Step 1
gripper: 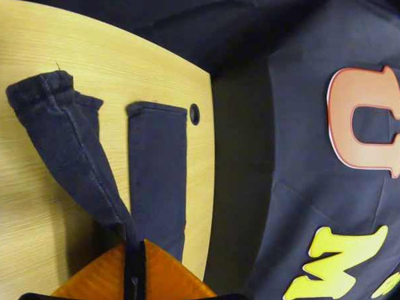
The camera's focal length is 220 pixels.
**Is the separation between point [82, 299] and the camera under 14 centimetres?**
yes

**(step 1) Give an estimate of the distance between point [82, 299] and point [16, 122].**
Close to 17.4 centimetres.

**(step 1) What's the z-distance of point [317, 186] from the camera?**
The camera is 48.6 centimetres from point [317, 186].

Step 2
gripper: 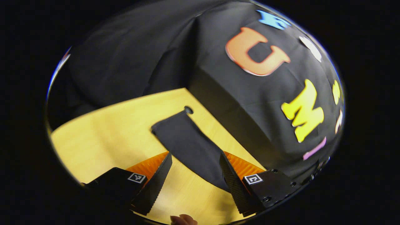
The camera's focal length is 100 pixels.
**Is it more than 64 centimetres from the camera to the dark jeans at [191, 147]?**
no

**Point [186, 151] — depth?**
Point [186, 151] sits about 29.0 centimetres away.

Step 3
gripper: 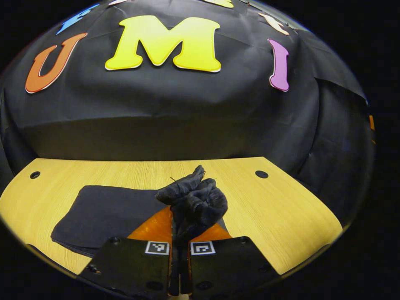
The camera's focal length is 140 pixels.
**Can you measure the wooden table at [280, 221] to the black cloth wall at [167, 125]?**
Around 43.3 centimetres.

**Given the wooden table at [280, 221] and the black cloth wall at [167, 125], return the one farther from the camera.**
It's the black cloth wall.

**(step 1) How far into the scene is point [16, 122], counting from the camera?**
It's about 13.6 centimetres away.

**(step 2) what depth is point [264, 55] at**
It's about 32.2 centimetres away.

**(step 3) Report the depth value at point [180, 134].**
41.6 centimetres, roughly.

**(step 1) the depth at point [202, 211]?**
Point [202, 211] sits about 55.9 centimetres away.

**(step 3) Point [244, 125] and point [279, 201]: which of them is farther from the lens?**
Looks like point [244, 125].

